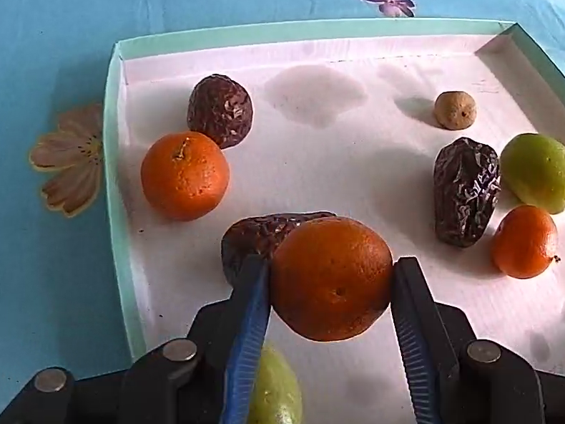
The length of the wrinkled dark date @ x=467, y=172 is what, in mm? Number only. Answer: 53
